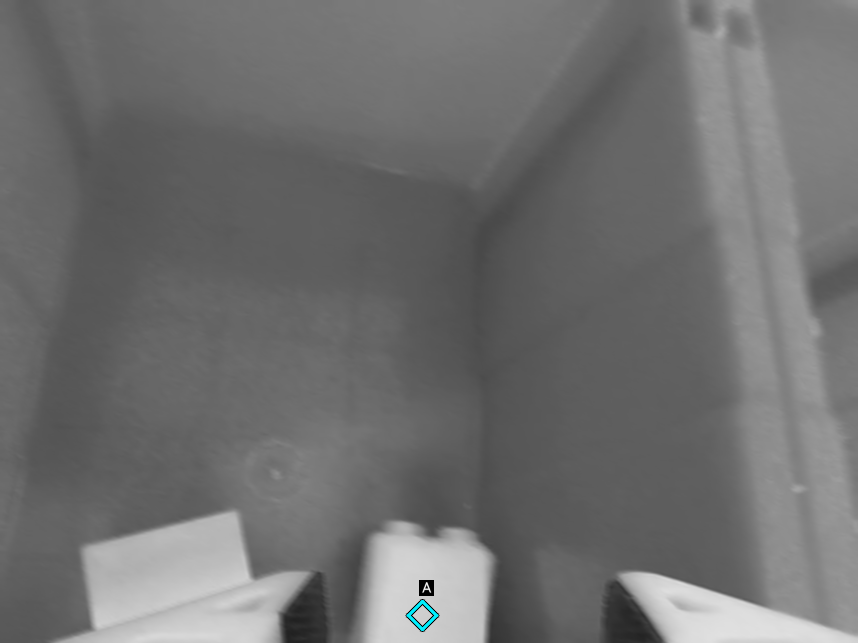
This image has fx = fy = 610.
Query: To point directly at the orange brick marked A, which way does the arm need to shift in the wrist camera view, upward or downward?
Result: Down.
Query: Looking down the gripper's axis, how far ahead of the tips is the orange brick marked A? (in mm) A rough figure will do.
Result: 36 mm.
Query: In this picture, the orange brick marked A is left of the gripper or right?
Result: Left.
